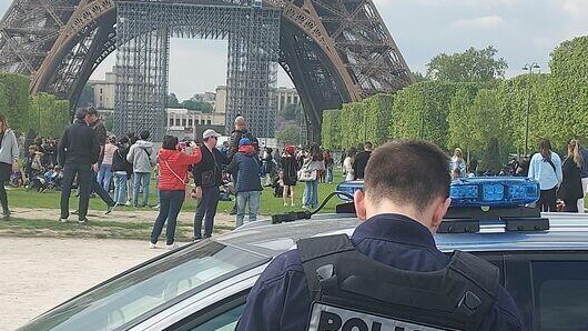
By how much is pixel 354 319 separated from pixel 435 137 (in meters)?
72.9

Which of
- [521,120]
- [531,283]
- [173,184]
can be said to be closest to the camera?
[531,283]

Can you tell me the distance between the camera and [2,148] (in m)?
17.7

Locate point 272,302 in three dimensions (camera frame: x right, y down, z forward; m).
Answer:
(-0.04, 0.26, 2.11)

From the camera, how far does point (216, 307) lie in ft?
8.27

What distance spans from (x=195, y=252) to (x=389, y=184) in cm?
111

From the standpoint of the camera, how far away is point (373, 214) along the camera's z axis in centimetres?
226

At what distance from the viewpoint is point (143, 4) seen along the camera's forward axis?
78641mm

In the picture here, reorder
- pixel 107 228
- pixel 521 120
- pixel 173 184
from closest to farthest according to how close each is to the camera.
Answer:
pixel 173 184 < pixel 107 228 < pixel 521 120

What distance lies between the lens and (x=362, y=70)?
2880 inches

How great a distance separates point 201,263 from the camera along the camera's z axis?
301cm

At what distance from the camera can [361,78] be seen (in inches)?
2878

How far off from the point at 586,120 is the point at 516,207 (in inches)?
2369

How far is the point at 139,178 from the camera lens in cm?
2362

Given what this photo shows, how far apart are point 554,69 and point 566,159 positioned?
47.4 meters

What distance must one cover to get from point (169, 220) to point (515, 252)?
1249 cm

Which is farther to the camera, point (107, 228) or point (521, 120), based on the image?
point (521, 120)

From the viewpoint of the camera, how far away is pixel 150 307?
2.69 meters

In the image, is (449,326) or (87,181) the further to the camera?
(87,181)

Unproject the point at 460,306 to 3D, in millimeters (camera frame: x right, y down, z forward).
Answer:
(309, 260, 2063)

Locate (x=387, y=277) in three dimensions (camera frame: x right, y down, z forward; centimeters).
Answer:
(17, 21, 207)

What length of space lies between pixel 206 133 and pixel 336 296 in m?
14.0

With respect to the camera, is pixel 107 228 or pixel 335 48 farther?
pixel 335 48
